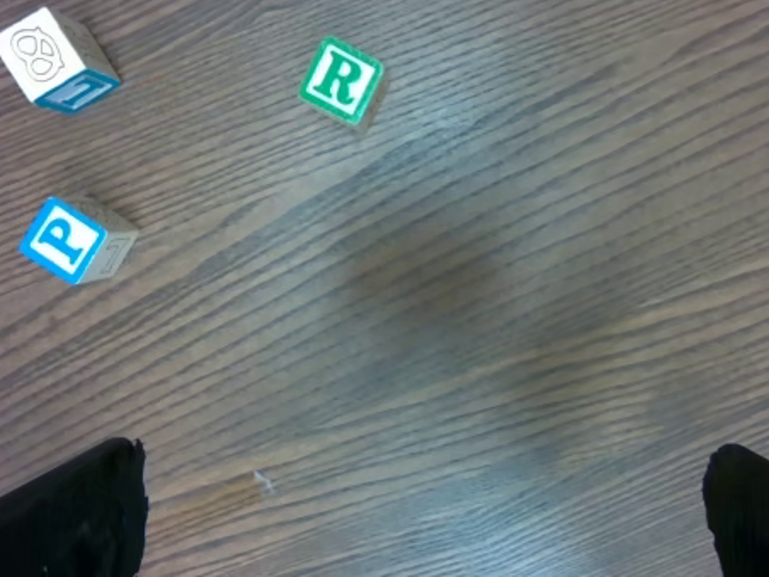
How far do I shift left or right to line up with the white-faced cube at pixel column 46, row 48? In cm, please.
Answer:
left: 16.8 cm
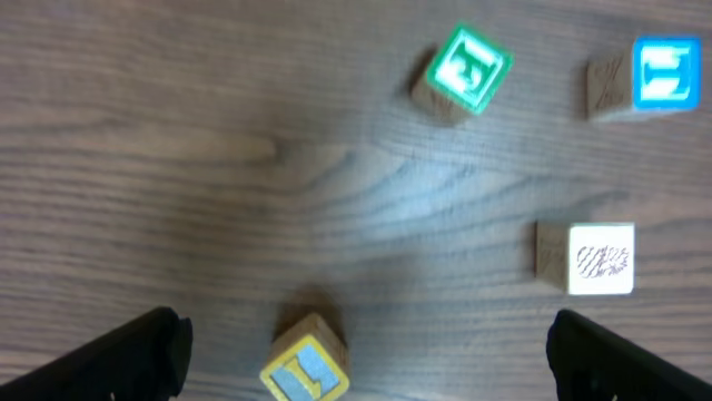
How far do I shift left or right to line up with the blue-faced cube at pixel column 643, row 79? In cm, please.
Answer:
right: 12.8 cm
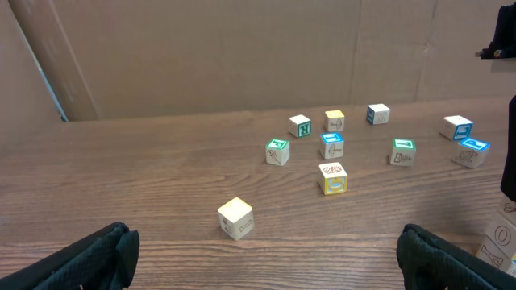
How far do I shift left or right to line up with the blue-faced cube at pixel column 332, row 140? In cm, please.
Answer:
right: 11.7 cm
